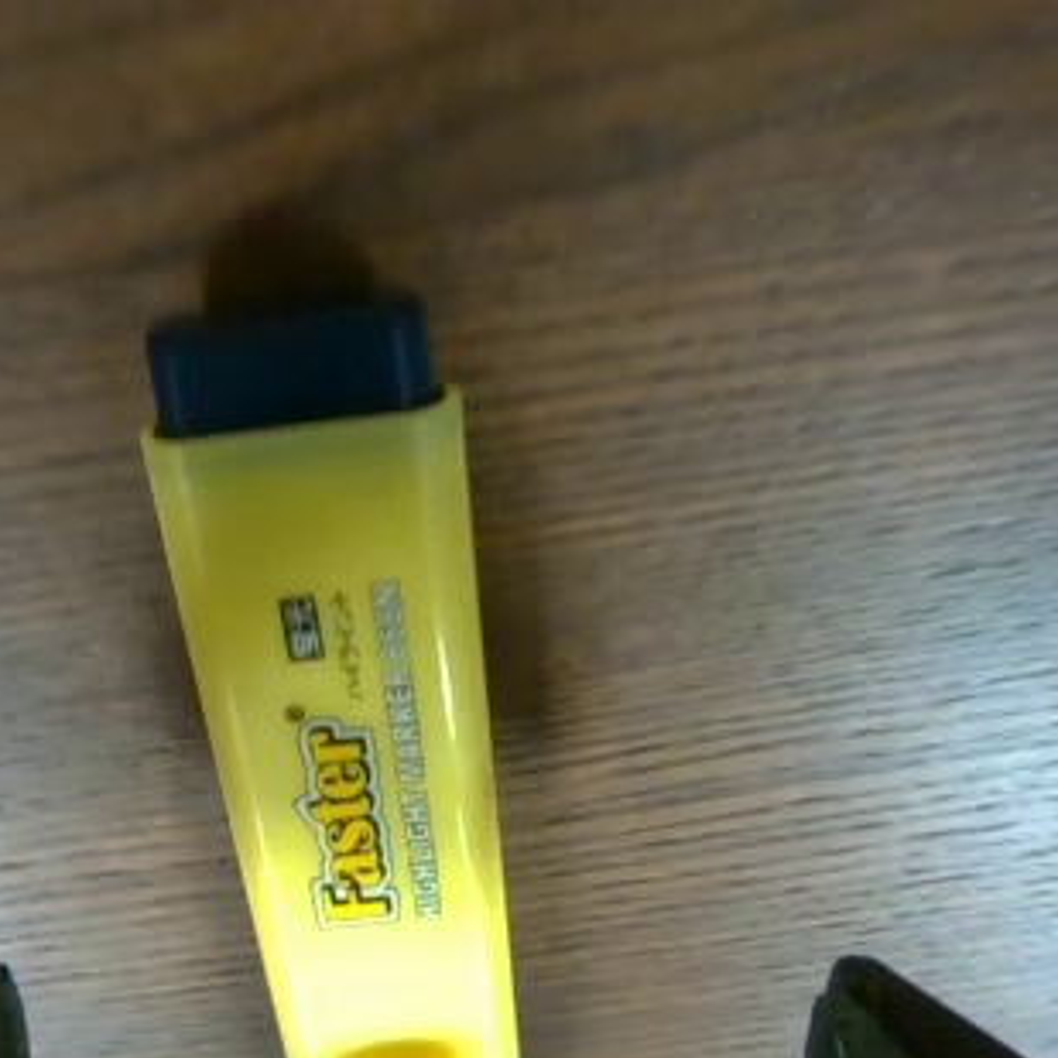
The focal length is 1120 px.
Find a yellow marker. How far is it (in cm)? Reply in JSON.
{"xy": [309, 481], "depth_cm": 8.6}
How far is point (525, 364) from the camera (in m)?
0.097
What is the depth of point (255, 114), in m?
0.088
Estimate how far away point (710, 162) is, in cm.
9.1
